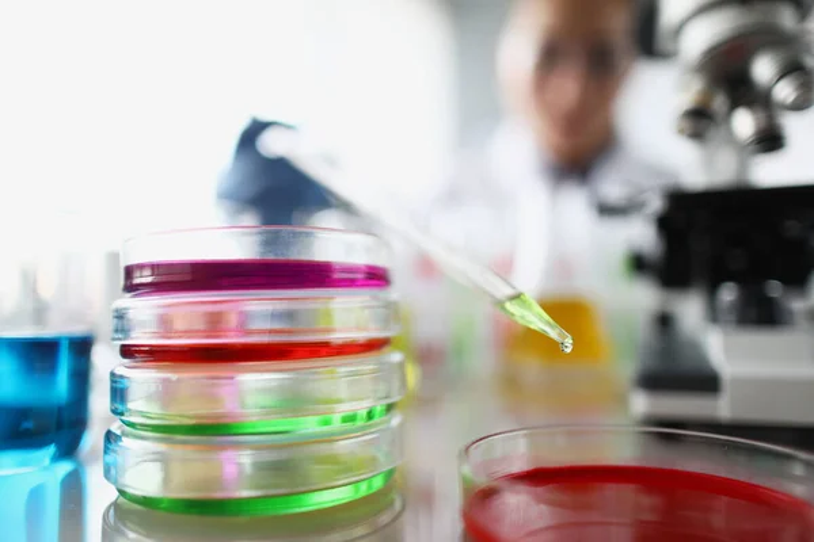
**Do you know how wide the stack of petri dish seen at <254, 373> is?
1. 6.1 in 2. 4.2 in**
2

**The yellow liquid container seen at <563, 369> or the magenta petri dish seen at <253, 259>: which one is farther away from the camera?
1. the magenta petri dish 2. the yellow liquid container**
2

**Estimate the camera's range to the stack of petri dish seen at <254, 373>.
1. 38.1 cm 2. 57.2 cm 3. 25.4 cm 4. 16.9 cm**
3

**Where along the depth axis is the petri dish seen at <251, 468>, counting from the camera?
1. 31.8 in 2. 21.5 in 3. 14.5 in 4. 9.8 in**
4

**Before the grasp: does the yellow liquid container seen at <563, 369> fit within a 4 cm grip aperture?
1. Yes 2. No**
2

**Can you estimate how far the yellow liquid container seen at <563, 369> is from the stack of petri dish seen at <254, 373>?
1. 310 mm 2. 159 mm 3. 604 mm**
1

